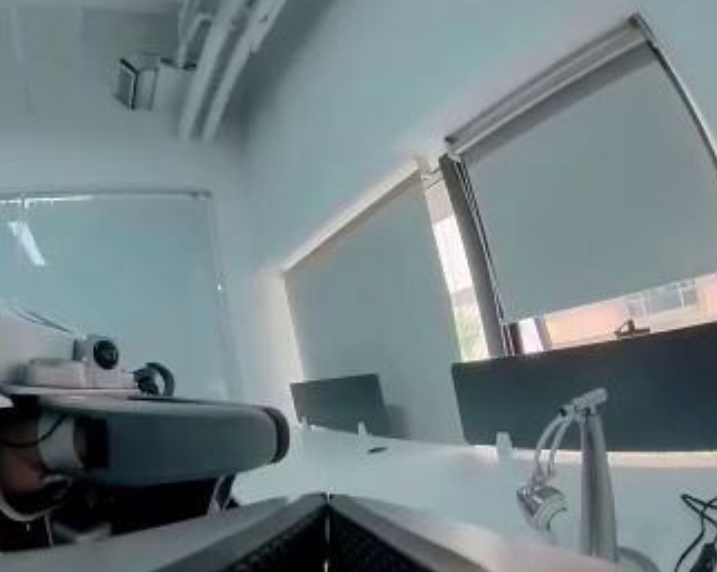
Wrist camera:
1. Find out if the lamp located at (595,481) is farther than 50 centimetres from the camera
no
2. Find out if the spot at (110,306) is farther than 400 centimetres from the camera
no
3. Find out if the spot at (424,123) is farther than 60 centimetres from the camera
yes
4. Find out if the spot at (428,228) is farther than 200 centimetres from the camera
no
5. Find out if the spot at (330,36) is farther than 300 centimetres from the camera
no
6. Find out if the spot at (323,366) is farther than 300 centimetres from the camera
no
